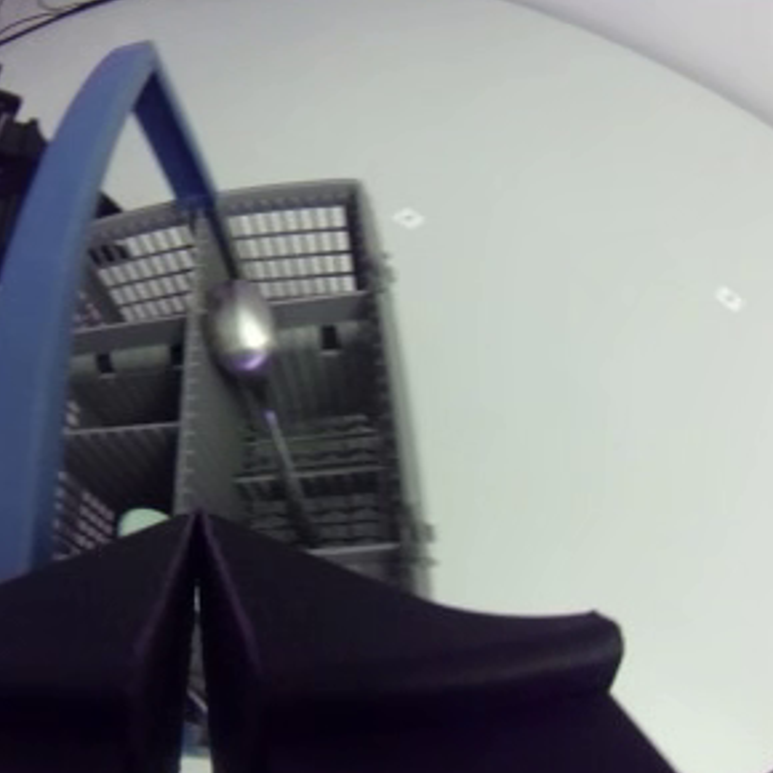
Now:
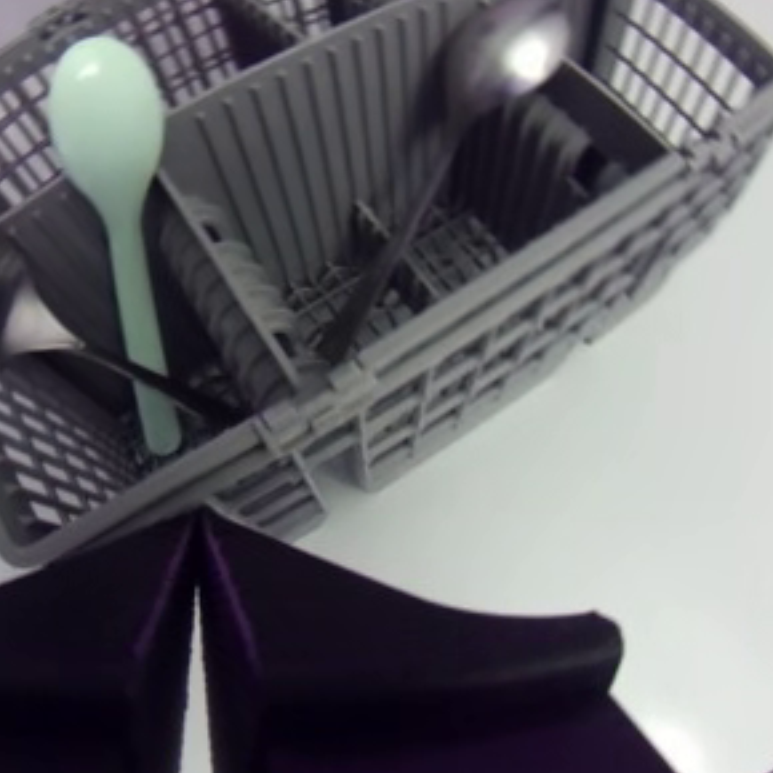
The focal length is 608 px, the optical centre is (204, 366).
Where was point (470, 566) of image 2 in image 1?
hidden
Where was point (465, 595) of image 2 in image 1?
out of view
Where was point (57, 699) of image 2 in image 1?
on the gripper
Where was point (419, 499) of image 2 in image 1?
hidden
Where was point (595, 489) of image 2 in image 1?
hidden
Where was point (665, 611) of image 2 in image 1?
out of view
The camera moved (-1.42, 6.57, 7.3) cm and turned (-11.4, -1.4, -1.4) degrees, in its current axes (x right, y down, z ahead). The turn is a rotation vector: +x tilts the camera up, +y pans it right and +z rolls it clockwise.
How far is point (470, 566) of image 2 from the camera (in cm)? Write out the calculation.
Same point in image 1: hidden, so can't triangulate
Depth by eye ~ 17.8 cm
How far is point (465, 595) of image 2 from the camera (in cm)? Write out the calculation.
Same point in image 1: out of view, so can't triangulate
Depth by eye ~ 17.5 cm
